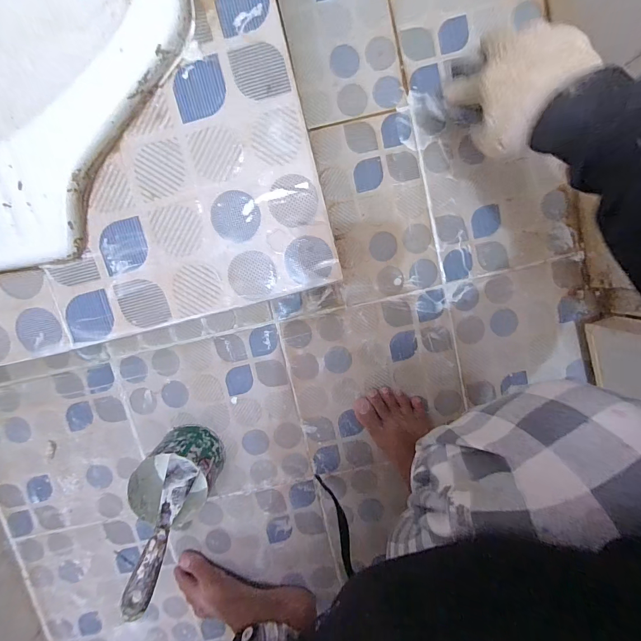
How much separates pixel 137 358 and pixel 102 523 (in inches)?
11.55

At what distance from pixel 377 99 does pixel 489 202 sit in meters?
0.21

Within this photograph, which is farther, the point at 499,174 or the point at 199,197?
the point at 499,174

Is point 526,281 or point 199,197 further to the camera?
point 526,281

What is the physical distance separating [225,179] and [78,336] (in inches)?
7.47

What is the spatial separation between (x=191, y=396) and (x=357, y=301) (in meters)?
0.29

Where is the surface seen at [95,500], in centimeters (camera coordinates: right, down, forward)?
(-36.3, 29.1, 53.6)

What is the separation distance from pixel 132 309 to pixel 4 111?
239mm

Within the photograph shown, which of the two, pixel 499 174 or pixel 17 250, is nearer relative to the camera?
pixel 17 250

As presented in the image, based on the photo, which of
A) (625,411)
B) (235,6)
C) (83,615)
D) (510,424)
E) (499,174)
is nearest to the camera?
(625,411)

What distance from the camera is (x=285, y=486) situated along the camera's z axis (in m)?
0.53

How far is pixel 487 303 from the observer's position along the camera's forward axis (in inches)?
19.05

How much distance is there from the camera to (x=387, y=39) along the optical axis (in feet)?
1.46

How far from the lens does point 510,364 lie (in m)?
0.49

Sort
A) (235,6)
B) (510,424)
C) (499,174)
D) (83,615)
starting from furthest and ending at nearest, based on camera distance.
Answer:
(83,615) → (499,174) → (235,6) → (510,424)

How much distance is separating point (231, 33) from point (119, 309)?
23.9cm

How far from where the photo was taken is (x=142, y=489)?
0.47 metres

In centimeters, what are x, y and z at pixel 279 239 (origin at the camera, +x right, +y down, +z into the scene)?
(-3.4, -6.8, 28.1)

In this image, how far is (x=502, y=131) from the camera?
12.22 inches

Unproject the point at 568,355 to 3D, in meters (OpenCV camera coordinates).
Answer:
(0.366, 0.052, 0.490)

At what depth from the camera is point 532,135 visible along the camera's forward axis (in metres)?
0.29

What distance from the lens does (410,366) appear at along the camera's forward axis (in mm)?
497

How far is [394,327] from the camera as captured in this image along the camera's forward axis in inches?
19.28
